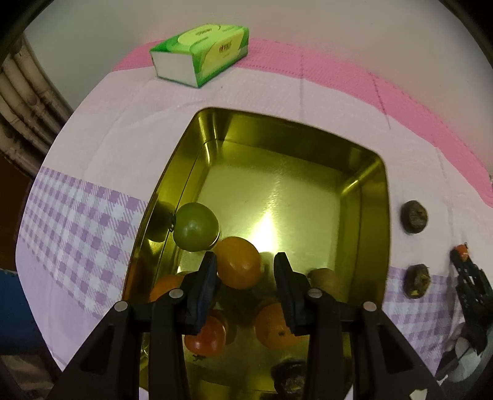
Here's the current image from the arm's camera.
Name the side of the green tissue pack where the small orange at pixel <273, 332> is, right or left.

right

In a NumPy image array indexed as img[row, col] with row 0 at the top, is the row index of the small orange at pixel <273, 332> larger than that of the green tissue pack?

yes

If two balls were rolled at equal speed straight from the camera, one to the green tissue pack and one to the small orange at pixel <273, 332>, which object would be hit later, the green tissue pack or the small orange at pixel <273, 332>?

the green tissue pack

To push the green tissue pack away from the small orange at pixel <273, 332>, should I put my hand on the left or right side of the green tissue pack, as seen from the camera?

right

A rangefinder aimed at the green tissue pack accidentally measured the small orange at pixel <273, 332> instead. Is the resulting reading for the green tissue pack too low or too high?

too low

